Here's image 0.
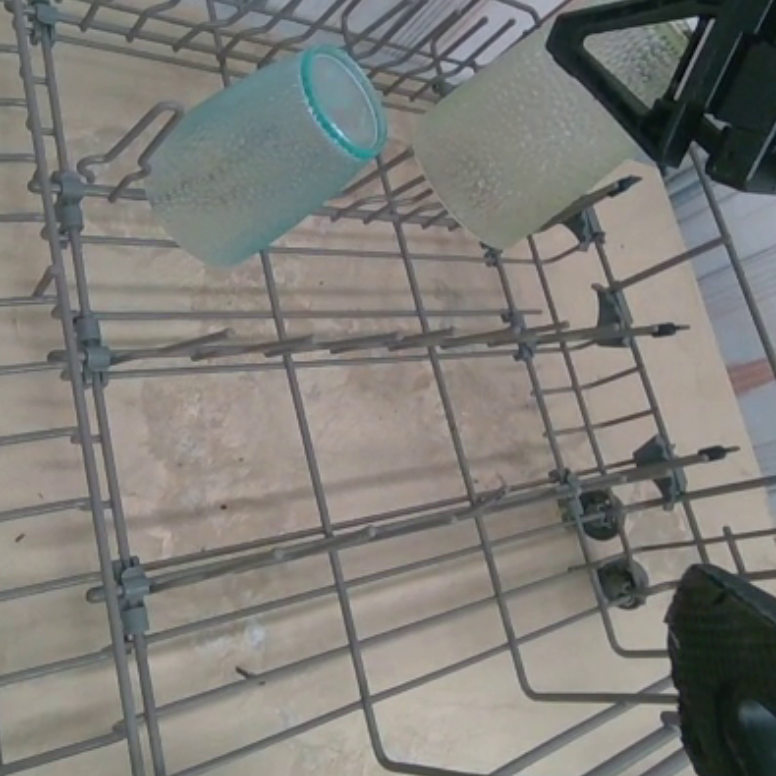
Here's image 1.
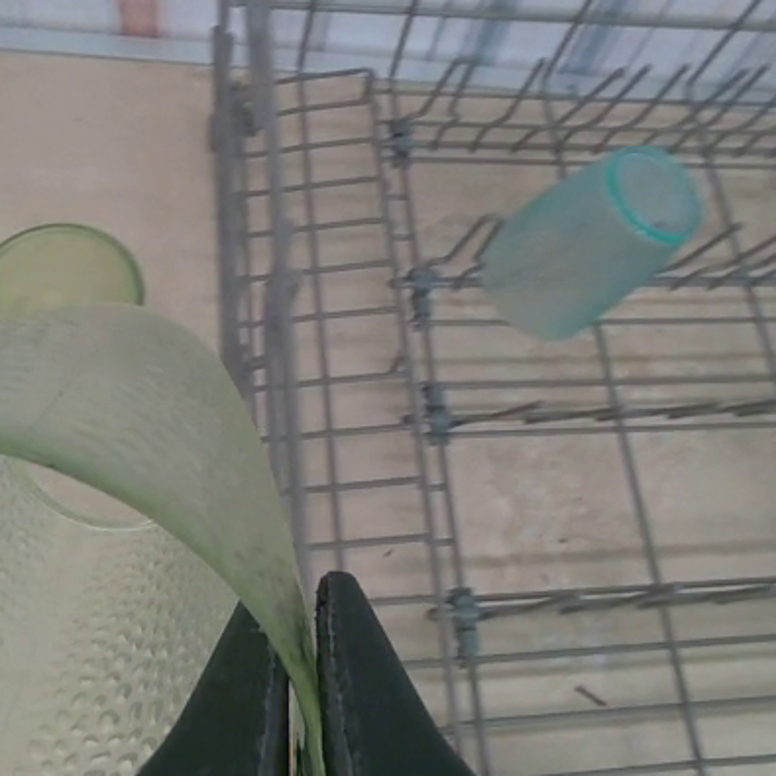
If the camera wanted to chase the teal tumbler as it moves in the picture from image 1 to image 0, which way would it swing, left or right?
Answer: left
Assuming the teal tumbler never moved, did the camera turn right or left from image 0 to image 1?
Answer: left
